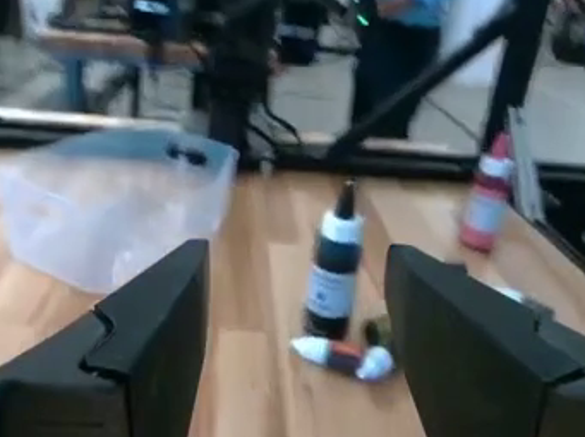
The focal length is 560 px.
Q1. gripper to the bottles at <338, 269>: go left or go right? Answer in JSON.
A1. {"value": "right"}

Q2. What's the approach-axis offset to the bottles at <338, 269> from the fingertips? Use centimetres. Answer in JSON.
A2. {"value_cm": 25.1}

